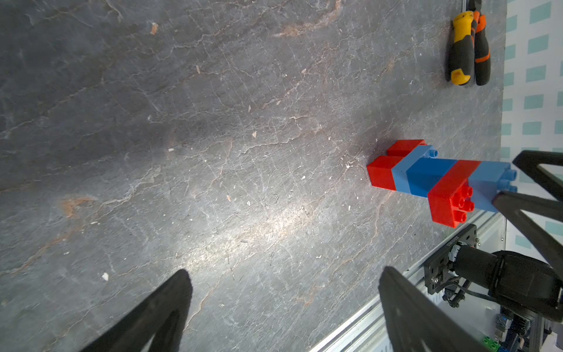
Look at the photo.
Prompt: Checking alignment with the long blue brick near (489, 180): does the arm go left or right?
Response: Right.

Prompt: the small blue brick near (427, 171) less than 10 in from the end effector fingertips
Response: Yep.

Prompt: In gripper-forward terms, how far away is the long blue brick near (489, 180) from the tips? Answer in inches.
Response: 3.4 in.

